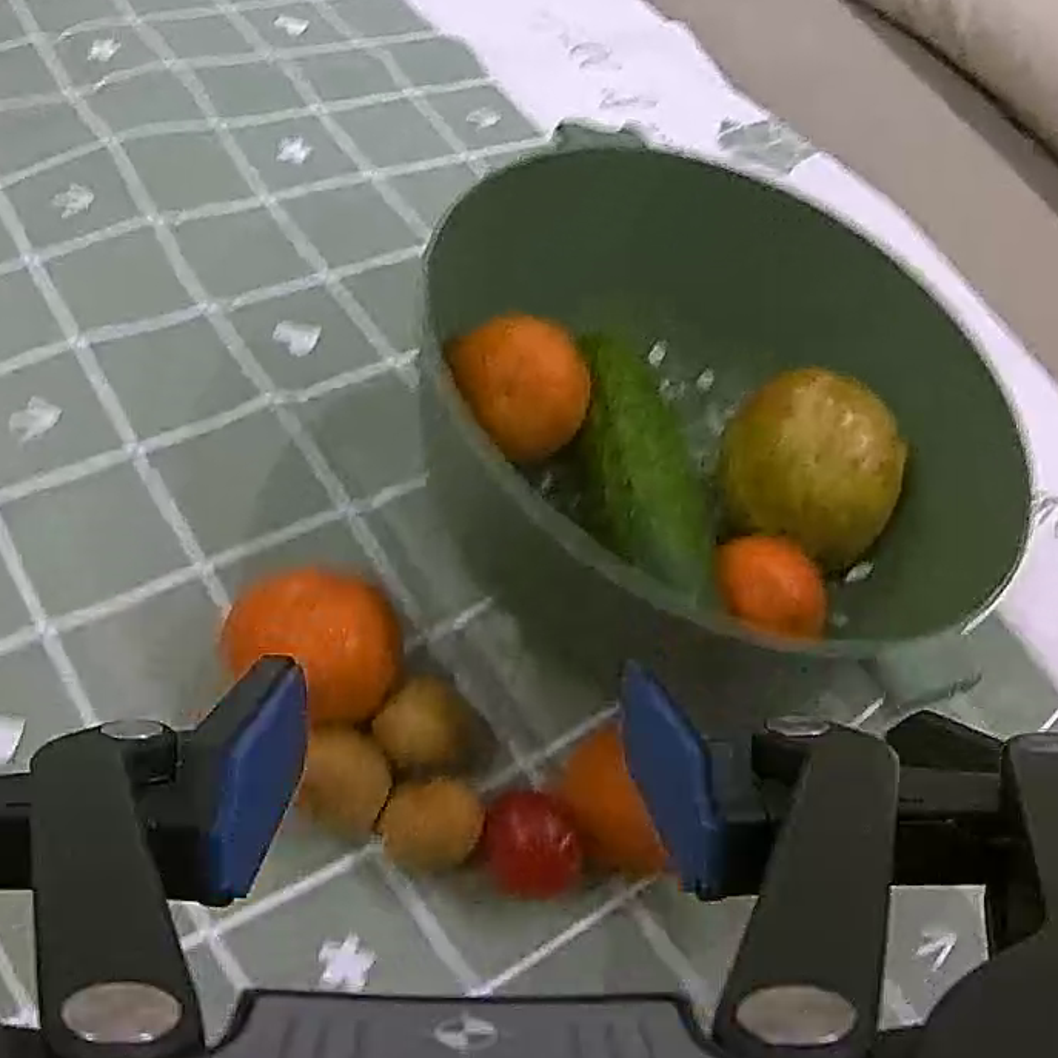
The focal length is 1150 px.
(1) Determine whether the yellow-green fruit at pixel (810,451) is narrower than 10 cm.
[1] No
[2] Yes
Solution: [2] Yes
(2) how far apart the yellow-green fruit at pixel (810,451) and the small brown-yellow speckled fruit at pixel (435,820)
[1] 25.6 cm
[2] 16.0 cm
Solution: [2] 16.0 cm
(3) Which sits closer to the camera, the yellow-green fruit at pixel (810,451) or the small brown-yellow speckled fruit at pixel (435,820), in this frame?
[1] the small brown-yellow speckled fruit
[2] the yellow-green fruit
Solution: [1] the small brown-yellow speckled fruit
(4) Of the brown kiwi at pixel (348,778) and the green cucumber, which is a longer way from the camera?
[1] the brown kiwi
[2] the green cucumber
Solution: [2] the green cucumber
